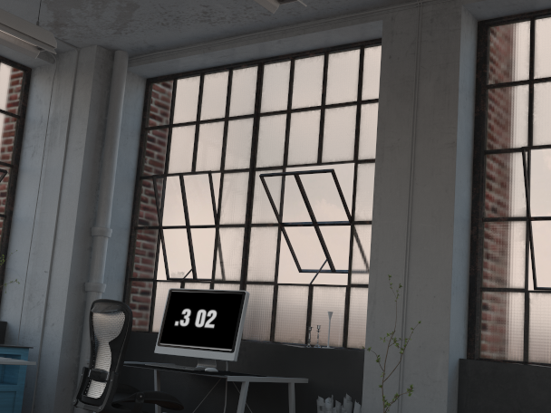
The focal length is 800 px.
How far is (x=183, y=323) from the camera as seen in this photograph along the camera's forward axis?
561 centimetres

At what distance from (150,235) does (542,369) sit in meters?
3.44

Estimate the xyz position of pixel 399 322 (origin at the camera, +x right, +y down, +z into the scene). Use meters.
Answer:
(0.78, 0.73, 5.12)

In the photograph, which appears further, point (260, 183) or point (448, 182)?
point (260, 183)

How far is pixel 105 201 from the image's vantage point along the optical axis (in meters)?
6.57

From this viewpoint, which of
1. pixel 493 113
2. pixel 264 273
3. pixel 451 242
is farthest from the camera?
pixel 264 273

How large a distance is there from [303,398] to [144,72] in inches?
126

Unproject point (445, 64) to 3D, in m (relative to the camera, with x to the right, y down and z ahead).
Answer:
(1.10, -0.92, 5.29)

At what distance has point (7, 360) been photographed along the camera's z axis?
415 cm

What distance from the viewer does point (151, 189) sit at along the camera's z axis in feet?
22.9

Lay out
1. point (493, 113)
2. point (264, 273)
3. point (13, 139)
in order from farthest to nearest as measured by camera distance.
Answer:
point (13, 139) → point (264, 273) → point (493, 113)

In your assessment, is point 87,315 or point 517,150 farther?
point 87,315

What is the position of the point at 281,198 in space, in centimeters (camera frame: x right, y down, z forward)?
(4, -6, 599)

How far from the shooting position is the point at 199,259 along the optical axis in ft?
21.8

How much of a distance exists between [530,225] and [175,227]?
9.55 ft

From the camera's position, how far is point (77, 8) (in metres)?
5.98

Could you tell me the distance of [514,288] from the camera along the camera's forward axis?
5.08 meters

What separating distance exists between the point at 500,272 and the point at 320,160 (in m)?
1.60

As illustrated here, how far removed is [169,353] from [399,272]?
1687 millimetres

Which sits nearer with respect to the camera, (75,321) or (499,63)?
(499,63)

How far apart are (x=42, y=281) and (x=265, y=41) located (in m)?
2.67

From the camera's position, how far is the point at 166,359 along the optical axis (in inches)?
249

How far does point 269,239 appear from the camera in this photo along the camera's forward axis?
6.19 m
